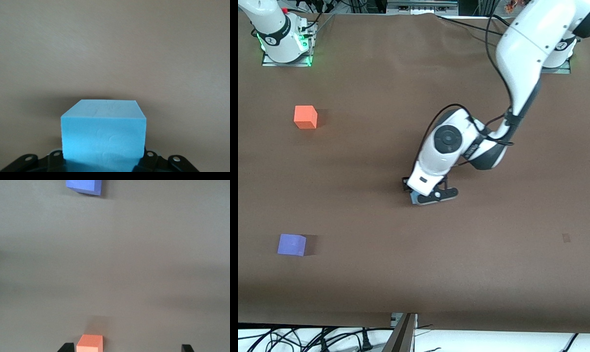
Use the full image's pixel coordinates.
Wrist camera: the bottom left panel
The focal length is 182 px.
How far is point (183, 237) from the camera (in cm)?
46.6
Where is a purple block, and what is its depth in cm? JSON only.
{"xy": [84, 180], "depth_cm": 37.5}
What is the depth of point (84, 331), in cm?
54.7
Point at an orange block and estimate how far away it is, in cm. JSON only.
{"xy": [89, 349], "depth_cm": 49.7}
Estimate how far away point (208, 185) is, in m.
0.431
